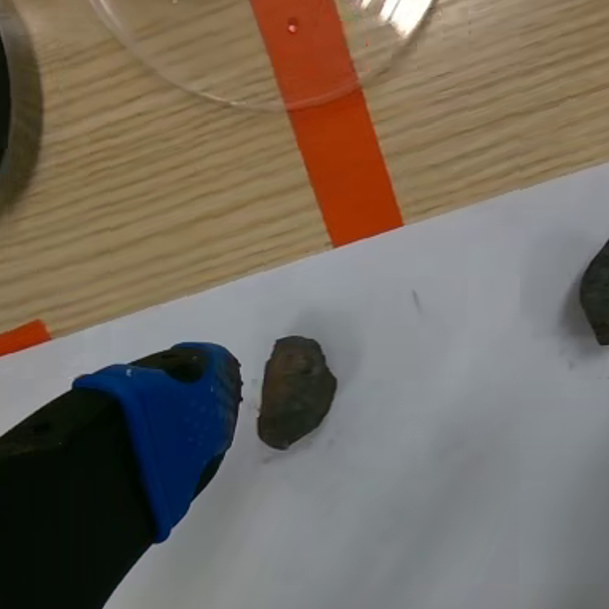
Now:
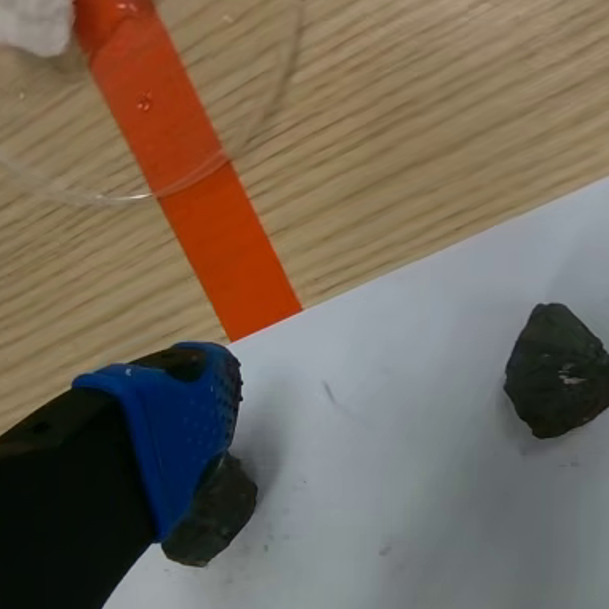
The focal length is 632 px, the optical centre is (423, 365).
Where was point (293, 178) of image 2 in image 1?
[414, 110]
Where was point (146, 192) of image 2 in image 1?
[278, 104]
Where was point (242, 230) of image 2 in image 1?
[360, 149]
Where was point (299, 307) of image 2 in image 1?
[401, 223]
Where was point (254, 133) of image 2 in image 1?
[387, 67]
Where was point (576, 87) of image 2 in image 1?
out of view
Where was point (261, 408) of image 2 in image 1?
[350, 311]
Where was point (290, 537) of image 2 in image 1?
[356, 434]
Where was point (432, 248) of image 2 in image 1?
[521, 185]
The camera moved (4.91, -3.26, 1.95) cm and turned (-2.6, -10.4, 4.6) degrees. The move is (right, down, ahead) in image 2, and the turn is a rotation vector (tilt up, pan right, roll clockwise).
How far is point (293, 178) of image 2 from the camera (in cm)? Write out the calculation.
In image 1: (414, 110)
Lens distortion: small
Without the rotation = (414, 110) rotated by (2.6, 10.4, -4.6) degrees = (508, 70)
Parallax in x = 508 - 293 = 215 px
Pixels from centre = 508 - 423 = 85 px
Depth = (focal length * move right - pixels from centre * move ahead) / parallax = (632 * 4.91 - 85 * 1.95) / 215 = (3103.12 - 165.75) / 215 = 2937.37 / 215 = 13.7 cm
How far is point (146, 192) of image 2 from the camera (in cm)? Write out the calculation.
In image 1: (278, 104)
Lens distortion: small
Without the rotation = (278, 104) rotated by (2.6, 10.4, -4.6) degrees = (372, 85)
Parallax in x = 372 - 146 = 226 px
Pixels from centre = 372 - 423 = -51 px
Depth = (focal length * move right - pixels from centre * move ahead) / parallax = (632 * 4.91 - (-51) * 1.95) / 226 = (3103.12 - (-99.45)) / 226 = 3202.57 / 226 = 14.2 cm
